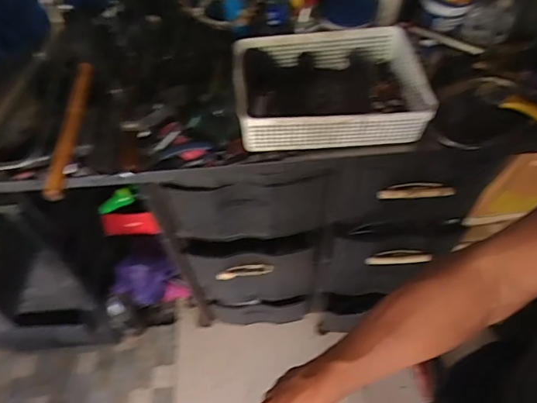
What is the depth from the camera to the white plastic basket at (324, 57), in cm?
83.2
